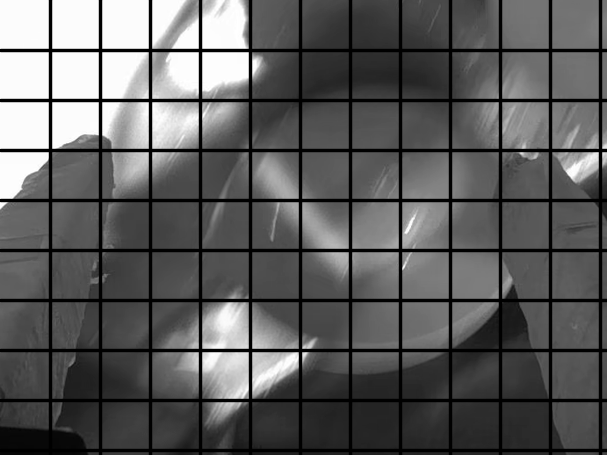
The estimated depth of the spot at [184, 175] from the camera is 0.27 m.
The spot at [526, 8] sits 0.23 m from the camera.
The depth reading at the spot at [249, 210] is 0.28 m.
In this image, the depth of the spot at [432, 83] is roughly 0.26 m.
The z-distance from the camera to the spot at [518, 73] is 0.25 m.
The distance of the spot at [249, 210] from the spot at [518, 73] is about 0.14 m.
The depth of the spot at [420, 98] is 0.26 m.
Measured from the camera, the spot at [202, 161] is 0.27 m away.
